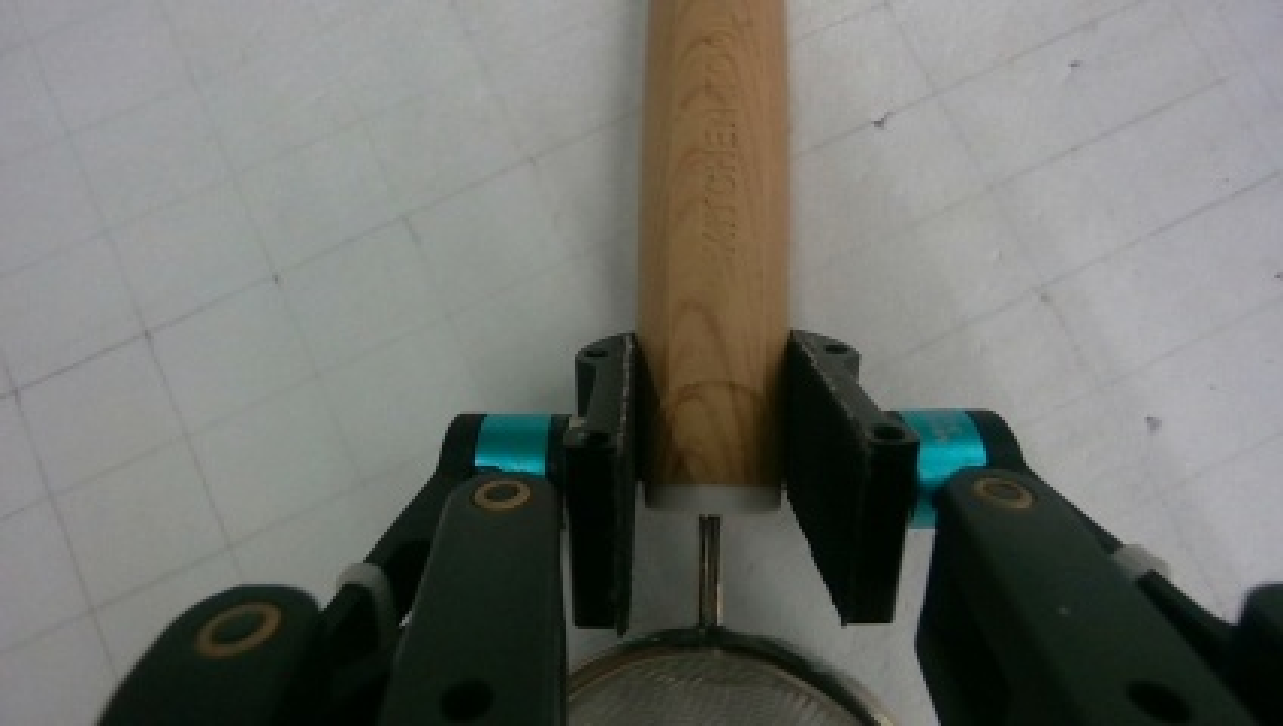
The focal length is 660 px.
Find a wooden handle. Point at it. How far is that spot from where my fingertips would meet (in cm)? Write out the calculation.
Where the fingertips would meet: at (692, 400), depth ≈ 11.2 cm
Wooden handle: at (715, 134), depth ≈ 8.9 cm
Forward = object depth - fingertip depth = 8.9 - 11.2 = -2.3 cm
Right of the fingertips ≈ 0.1 cm
Down from the fingertips ≈ -3.7 cm
Total distance = √(forward² + right² + down²) = √((-2.3)² + 0.1² + (-3.7)²) = 4.4 cm
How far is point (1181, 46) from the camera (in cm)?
11.7
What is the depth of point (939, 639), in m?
0.066
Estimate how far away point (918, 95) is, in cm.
11.6
